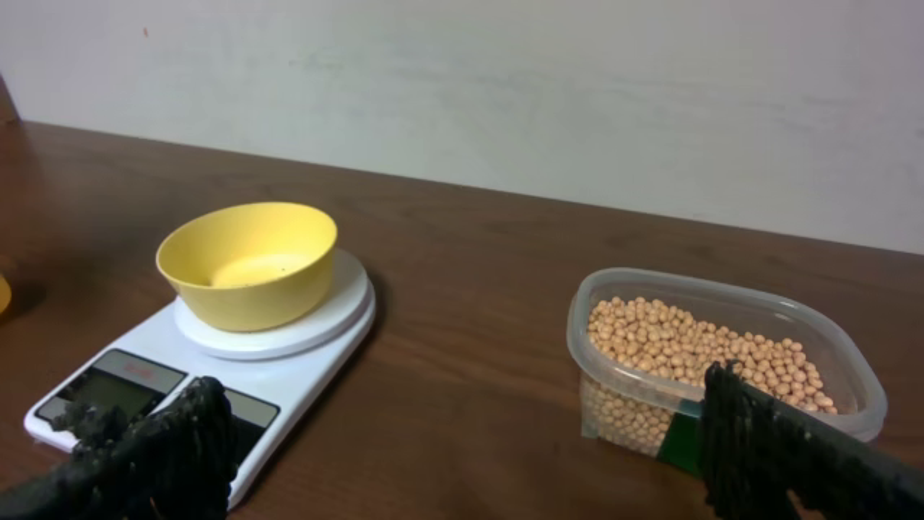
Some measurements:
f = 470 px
What's the horizontal offset of the white scale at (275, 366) from the tool tip in this view? Use inches. -> 4.8 to the left
Side of the pale yellow bowl at (246, 260) with respect to the end effector: left or right? -> left
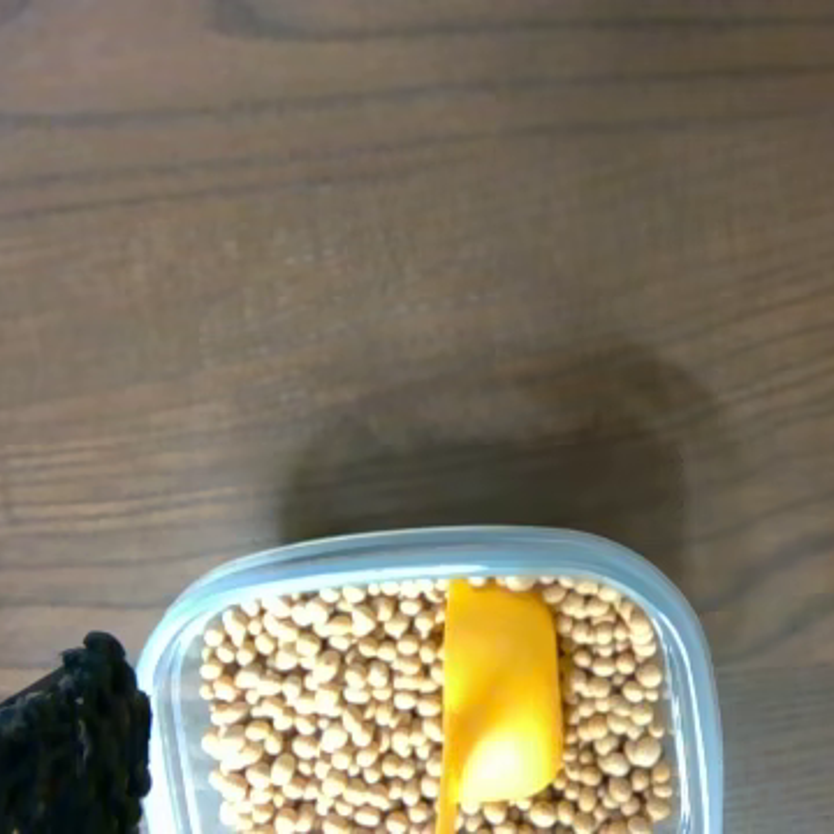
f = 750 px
What's the horizontal offset of the bowl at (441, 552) from the tool tip in this view? Use inches. -> 0.5 to the left
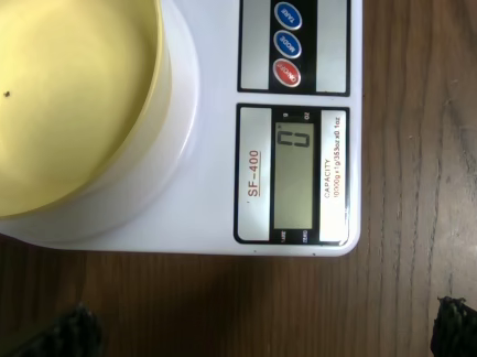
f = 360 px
What's the horizontal offset of the white scale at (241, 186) from the tool tip in this view? Use inches. -> 0.5 to the left
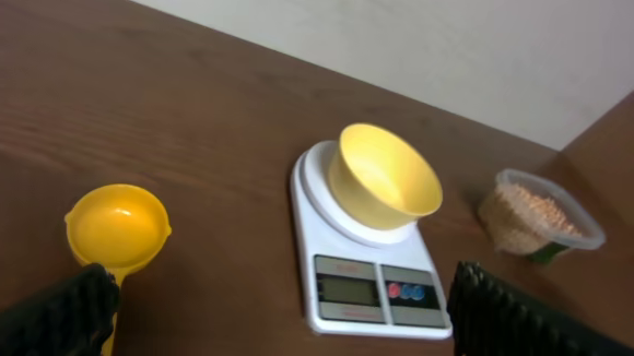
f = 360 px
What's the horizontal offset of the white scale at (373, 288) from the tool tip in this view? Use inches. -> 3.1 to the right
